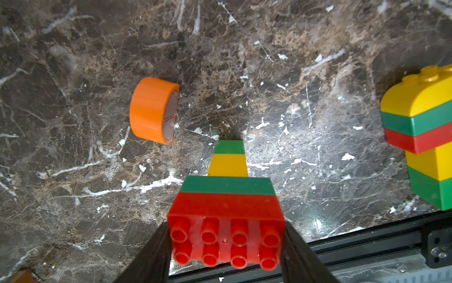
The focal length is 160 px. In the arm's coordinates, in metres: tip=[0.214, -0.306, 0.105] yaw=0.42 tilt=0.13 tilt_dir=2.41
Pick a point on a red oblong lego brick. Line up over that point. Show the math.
Red oblong lego brick: at (397, 139)
Spot straight below the gripper: (224, 231)
Error right in the picture ≈ 0.175 m
Error up in the picture ≈ 0.025 m
Picture right, in the arm's axes = (cos(yaw), sin(yaw)) = (cos(0.42), sin(0.42)) = (0.913, 0.408)
Picture up, in the arm's axes = (-sin(yaw), cos(yaw)) = (-0.408, 0.913)
Move = error right · picture right + error up · picture up = 0.175 · (0.913, 0.408) + 0.025 · (-0.408, 0.913) = (0.150, 0.094) m
New position = tip + move = (0.214, -0.306) + (0.150, 0.094) = (0.364, -0.212) m
Length of the move = √(0.150² + 0.094²) = 0.177 m
Lined up before the move (within 0.02 m)? 0.177 ≥ 0.02, so no
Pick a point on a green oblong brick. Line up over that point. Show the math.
Green oblong brick: at (196, 184)
Spot straight below the gripper: (224, 231)
Error right in the picture ≈ -0.020 m
Error up in the picture ≈ 0.017 m
Picture right, in the arm's axes = (cos(yaw), sin(yaw)) = (cos(0.42), sin(0.42)) = (0.913, 0.408)
Picture up, in the arm's axes = (-sin(yaw), cos(yaw)) = (-0.408, 0.913)
Move = error right · picture right + error up · picture up = -0.020 · (0.913, 0.408) + 0.017 · (-0.408, 0.913) = (-0.025, 0.007) m
New position = tip + move = (0.214, -0.306) + (-0.025, 0.007) = (0.189, -0.299) m
Length of the move = √((-0.025)² + 0.007²) = 0.026 m
Lined up before the move (within 0.02 m)? 0.026 ≥ 0.02, so no
